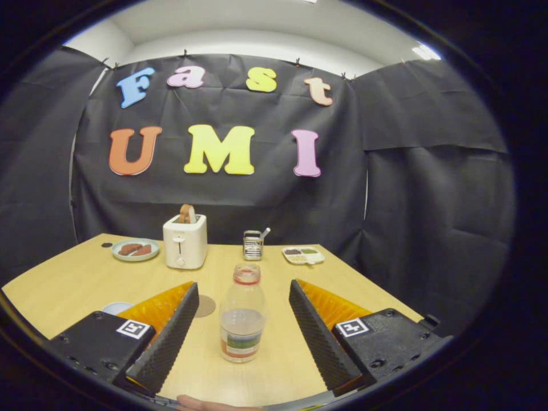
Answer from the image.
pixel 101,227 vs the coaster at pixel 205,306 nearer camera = The coaster at pixel 205,306.
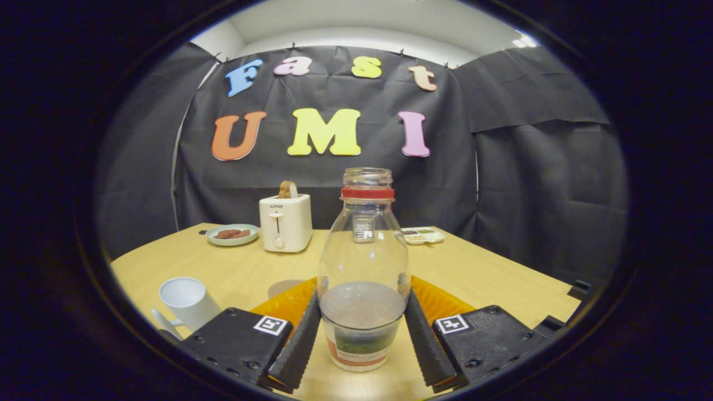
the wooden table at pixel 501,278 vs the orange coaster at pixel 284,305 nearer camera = The orange coaster.
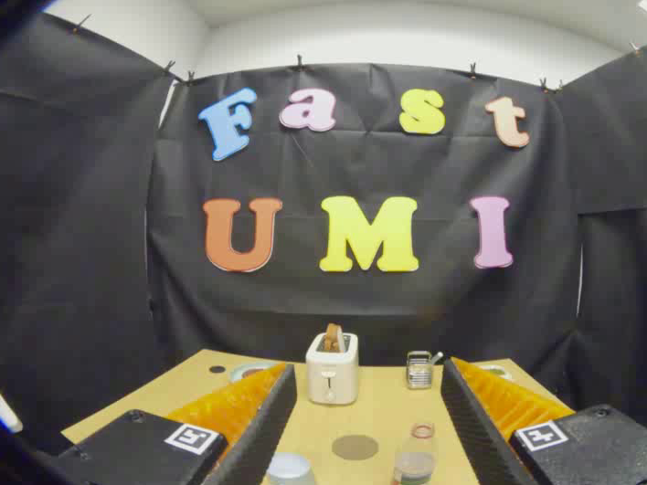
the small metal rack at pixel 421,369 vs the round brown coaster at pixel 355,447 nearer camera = The round brown coaster.
